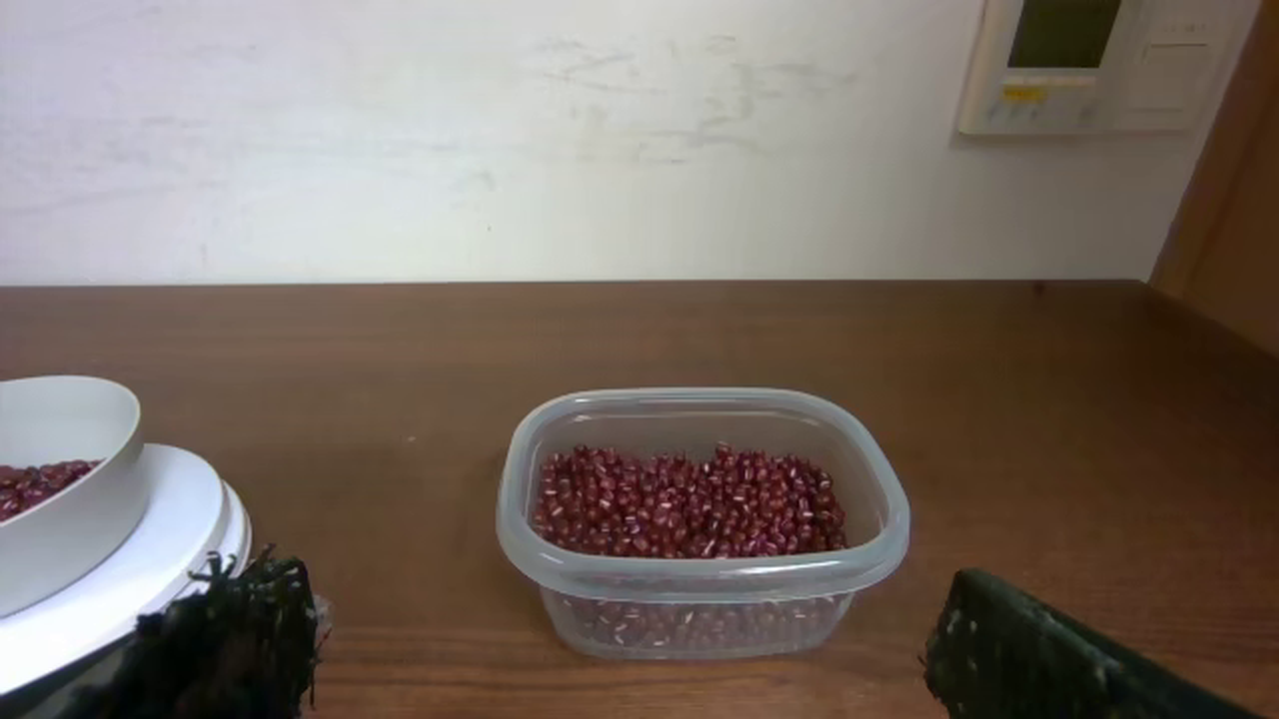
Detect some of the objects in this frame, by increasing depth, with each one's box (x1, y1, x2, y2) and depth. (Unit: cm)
- white bowl: [0, 375, 148, 617]; 23.4 cm
- clear plastic container: [498, 387, 909, 659]; 24.2 cm
- white plate: [0, 445, 238, 695]; 29.2 cm
- white wall control panel: [957, 0, 1257, 134]; 53.9 cm

